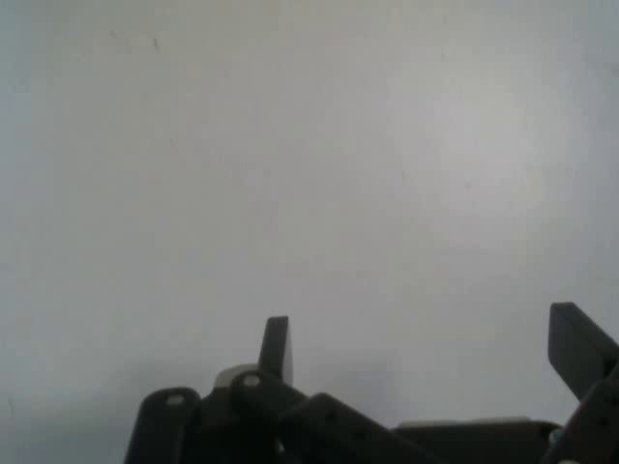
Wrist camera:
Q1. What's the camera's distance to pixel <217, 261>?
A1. 0.286 m

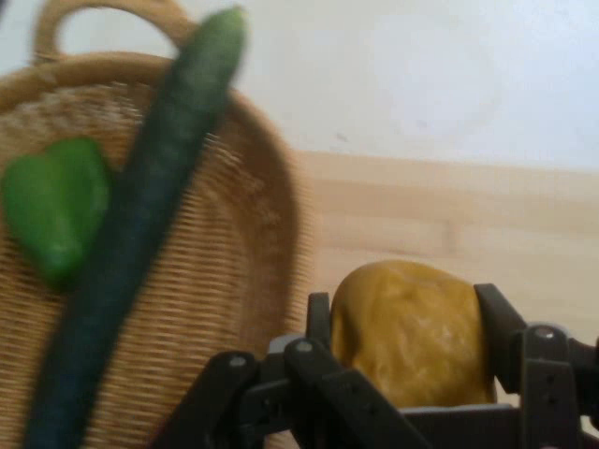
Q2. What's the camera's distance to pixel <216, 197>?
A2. 0.369 m

